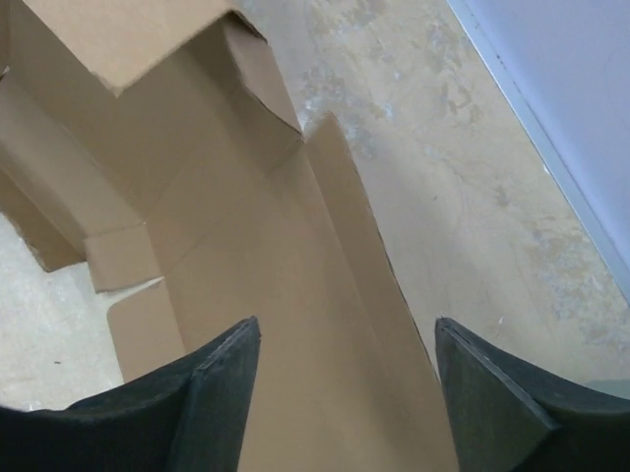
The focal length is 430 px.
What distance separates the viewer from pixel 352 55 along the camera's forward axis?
491 millimetres

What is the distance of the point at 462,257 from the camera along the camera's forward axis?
17.43 inches

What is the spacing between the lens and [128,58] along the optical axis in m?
0.172

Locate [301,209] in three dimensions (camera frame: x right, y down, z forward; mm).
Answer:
(-7, -14, 238)

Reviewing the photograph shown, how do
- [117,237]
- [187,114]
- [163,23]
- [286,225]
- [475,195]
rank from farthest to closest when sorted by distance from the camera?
[475,195] → [117,237] → [187,114] → [286,225] → [163,23]

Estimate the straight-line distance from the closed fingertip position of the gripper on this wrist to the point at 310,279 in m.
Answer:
0.099

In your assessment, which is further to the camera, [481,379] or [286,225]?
[286,225]

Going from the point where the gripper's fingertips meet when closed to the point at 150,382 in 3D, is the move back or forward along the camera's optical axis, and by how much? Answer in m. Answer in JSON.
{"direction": "back", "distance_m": 0.055}

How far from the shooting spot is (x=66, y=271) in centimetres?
42.0

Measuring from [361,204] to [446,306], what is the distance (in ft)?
0.895

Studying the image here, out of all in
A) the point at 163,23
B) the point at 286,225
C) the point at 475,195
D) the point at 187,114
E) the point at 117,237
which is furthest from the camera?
the point at 475,195

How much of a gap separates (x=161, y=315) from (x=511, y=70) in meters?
0.480

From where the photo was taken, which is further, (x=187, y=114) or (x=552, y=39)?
(x=552, y=39)

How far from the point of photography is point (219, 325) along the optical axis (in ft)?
1.157

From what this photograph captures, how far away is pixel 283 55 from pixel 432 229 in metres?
0.255

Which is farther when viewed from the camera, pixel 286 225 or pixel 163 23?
pixel 286 225

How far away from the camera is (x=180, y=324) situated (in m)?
0.411

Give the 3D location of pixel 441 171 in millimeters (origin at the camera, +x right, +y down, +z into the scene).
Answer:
(141, -71, 464)

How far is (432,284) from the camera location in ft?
1.425

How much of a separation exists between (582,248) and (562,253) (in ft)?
0.085

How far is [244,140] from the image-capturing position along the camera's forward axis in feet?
0.876

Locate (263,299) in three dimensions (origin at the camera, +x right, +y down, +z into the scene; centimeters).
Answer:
(-3.4, 4.2, 29.0)

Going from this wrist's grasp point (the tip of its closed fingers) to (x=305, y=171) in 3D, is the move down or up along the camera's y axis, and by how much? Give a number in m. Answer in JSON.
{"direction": "up", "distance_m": 0.062}

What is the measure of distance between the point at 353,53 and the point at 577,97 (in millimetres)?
253

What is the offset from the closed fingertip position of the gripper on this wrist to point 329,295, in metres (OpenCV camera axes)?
(-0.004, 0.004, 0.086)

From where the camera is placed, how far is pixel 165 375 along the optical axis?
3.77 inches

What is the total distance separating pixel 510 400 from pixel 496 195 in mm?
426
